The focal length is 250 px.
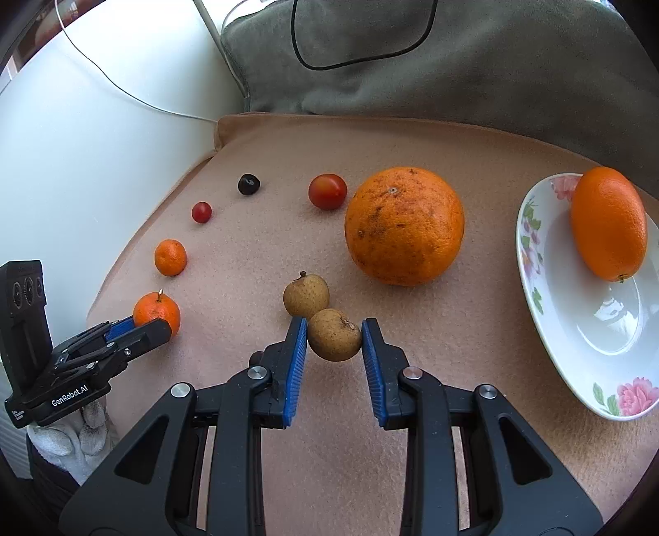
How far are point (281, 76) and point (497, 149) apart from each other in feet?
0.99

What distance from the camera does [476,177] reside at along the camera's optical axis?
0.18 m

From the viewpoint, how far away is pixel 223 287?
0.657 feet

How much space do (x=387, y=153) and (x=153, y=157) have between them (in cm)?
34.0

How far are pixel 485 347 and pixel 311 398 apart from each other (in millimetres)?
102

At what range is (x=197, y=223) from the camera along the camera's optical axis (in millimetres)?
275

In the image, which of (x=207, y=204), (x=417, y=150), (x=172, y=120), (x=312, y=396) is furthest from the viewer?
(x=172, y=120)

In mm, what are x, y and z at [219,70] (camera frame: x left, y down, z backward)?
(192, -327, -315)

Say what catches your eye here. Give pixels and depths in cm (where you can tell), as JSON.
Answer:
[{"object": "flowered plate", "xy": [577, 342]}, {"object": "brown round fruit", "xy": [335, 335], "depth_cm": 10.9}]

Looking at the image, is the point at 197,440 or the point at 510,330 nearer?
the point at 197,440

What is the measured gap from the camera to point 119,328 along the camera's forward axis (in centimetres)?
15.5

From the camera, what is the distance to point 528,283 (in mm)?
99

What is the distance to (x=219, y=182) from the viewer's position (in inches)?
12.32

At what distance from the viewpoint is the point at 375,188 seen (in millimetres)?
136

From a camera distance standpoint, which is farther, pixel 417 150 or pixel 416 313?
pixel 417 150

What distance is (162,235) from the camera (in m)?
0.29

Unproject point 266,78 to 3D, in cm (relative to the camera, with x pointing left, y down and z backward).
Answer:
(10.0, -28.0, -31.0)

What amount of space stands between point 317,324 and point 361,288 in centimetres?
5.7
